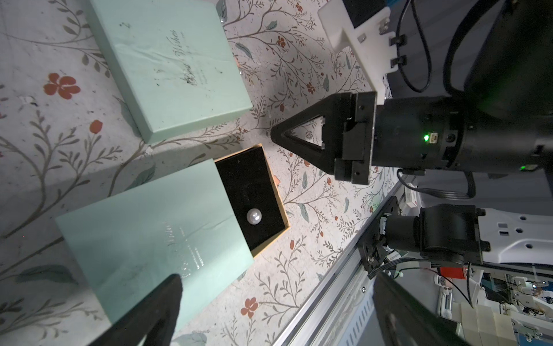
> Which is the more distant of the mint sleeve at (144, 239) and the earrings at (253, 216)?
earrings
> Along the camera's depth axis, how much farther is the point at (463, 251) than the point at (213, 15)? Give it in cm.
10.5
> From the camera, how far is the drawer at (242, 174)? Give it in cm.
17.7
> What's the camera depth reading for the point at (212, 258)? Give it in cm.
14.7
